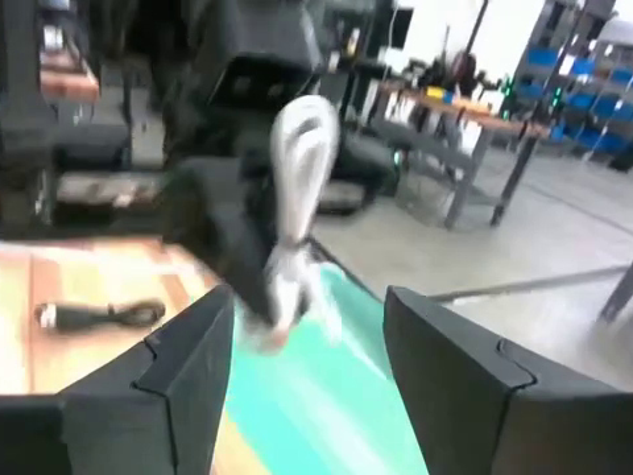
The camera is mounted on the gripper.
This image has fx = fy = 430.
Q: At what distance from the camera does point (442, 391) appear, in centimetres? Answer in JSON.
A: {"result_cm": 8}
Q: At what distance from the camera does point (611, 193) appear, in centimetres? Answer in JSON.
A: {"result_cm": 525}
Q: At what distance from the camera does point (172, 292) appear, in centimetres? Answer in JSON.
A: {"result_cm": 49}
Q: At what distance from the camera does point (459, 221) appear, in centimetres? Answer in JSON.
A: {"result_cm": 366}
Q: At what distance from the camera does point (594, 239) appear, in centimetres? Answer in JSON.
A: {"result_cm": 401}
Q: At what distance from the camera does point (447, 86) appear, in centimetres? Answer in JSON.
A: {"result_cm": 380}
